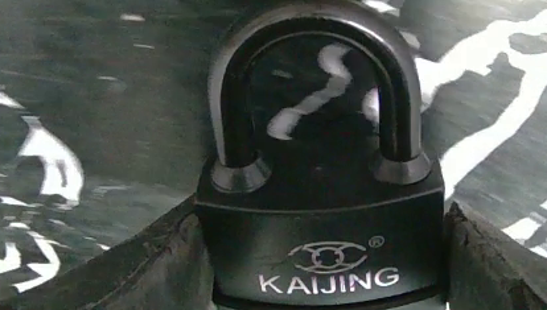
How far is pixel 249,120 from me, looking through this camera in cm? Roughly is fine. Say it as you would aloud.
Twelve centimetres.
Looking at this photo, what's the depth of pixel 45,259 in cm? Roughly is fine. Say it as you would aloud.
Eighteen centimetres.
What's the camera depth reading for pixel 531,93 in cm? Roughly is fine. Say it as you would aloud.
Thirteen centimetres.
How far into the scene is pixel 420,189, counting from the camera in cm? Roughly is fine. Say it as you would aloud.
Twelve centimetres.
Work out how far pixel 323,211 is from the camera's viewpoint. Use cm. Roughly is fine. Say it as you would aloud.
Twelve centimetres.
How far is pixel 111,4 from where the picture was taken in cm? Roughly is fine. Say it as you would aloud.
Eleven centimetres.
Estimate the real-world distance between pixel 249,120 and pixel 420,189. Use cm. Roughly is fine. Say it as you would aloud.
Four centimetres.
